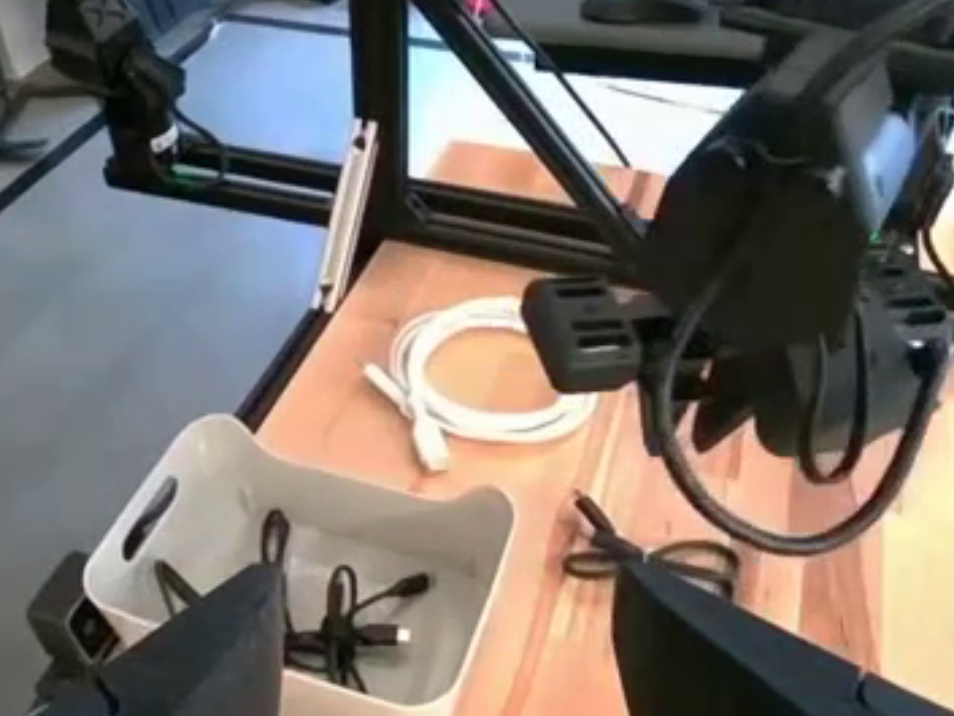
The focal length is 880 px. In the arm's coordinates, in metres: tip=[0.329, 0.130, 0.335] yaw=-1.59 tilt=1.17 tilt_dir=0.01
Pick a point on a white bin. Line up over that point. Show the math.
White bin: pixel (371, 528)
Where the gripper would land: below the picture
Gap right in the picture: about -0.033 m
Gap up in the picture: about 0.281 m
Picture right, in the arm's axes = (cos(yaw), sin(yaw)) = (cos(-1.59), sin(-1.59)) = (-0.019, -1.000)
Picture up, in the arm's axes = (-sin(yaw), cos(yaw)) = (1.000, -0.019)
Move = gap right * picture right + gap up * picture up = -0.033 * (-0.019, -1.000) + 0.281 * (1.000, -0.019) = (0.282, 0.028) m
Target = tip + move = (0.329, 0.130) + (0.282, 0.028) = (0.611, 0.158) m
Length of the move = sqrt(0.282^2 + 0.028^2) = 0.283 m
Lined up before moving (within 0.02 m)? 0.283 >= 0.02, so no
